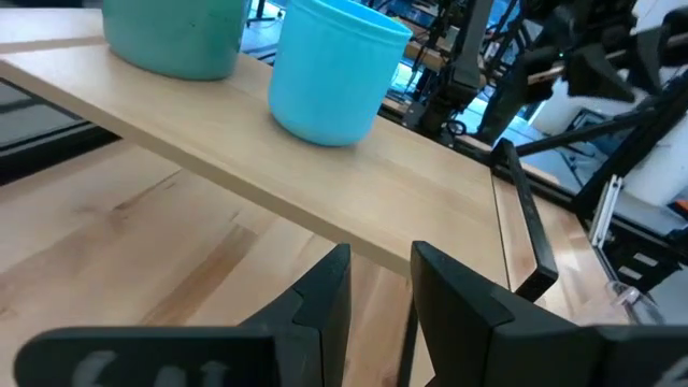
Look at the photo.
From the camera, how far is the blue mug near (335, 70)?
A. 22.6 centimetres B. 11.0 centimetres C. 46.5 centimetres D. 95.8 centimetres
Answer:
A.
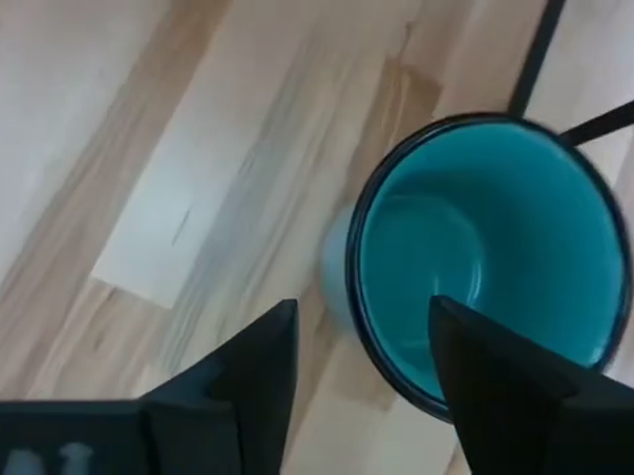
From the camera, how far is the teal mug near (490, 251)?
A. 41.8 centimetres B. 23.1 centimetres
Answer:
B.
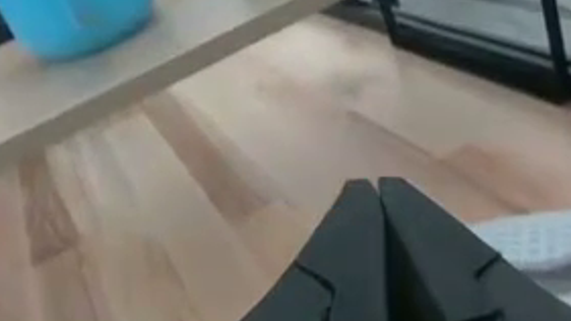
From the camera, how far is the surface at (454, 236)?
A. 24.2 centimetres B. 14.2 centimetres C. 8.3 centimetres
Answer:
C.
